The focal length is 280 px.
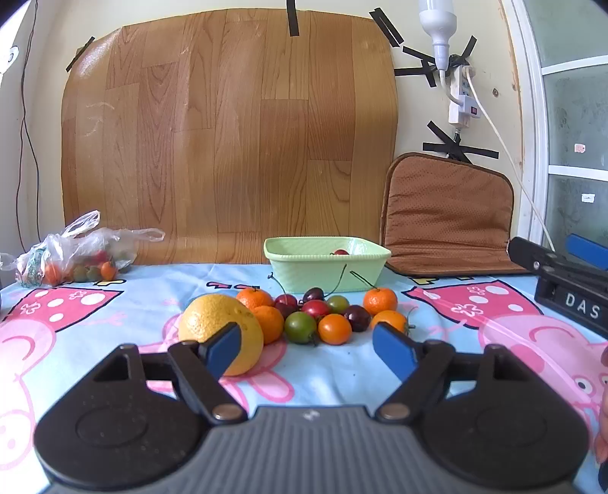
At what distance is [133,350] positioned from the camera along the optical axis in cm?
8.4

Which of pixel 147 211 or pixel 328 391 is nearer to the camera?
pixel 328 391

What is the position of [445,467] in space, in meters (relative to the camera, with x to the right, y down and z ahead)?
(0.026, 0.040, 0.039)

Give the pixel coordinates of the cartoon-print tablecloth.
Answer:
[68,334]

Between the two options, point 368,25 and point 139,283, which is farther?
point 368,25

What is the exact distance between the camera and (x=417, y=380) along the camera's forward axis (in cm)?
7.3

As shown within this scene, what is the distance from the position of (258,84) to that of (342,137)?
0.194m

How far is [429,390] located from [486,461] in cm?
3.0

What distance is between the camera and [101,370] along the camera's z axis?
70mm

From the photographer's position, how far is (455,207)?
0.569m

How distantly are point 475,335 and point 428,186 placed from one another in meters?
0.388

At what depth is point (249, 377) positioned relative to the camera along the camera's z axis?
0.664 feet

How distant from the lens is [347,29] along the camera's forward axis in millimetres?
450

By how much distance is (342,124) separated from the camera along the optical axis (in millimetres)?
494

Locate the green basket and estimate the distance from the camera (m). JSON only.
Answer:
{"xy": [304, 268], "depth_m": 0.355}

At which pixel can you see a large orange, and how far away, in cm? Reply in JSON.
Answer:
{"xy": [213, 317], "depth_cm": 18.7}

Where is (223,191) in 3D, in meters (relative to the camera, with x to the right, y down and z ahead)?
(-0.171, -0.137, 0.522)

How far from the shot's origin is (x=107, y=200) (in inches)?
19.54

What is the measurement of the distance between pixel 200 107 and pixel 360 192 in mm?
368

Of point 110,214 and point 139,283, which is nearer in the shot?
point 139,283
